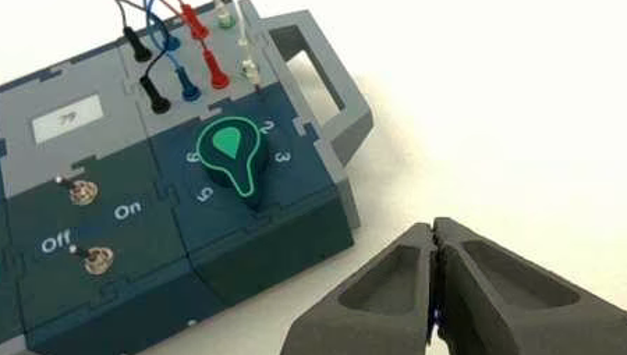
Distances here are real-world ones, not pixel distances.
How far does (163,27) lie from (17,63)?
0.222 metres

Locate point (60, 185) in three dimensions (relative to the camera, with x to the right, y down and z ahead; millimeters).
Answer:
(-168, 5, 427)

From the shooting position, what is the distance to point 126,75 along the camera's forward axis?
470 millimetres

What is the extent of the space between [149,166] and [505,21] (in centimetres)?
32.4

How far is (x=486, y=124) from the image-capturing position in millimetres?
460

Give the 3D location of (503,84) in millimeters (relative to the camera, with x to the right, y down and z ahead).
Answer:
(160, -78, 476)

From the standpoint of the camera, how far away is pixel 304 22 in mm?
464

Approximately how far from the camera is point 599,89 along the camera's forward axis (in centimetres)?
45.6

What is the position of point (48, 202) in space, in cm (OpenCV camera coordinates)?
(-17.3, 1.6, 42.1)

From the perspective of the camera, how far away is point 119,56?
18.97 inches

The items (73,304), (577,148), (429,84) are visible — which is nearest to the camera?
(73,304)

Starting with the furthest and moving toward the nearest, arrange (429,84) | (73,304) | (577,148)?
1. (429,84)
2. (577,148)
3. (73,304)

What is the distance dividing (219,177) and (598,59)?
1.071 feet

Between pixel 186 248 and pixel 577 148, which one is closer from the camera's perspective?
pixel 186 248

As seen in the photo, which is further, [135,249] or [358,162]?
[358,162]

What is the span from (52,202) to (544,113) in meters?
0.364

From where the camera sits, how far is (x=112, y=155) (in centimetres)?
43.2

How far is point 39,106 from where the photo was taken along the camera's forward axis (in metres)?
0.470

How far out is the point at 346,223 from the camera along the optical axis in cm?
40.9

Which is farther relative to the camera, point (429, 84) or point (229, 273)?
point (429, 84)

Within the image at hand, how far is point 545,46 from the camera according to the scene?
488 millimetres

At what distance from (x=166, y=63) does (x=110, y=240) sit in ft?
0.482

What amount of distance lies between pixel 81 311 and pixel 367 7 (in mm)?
353
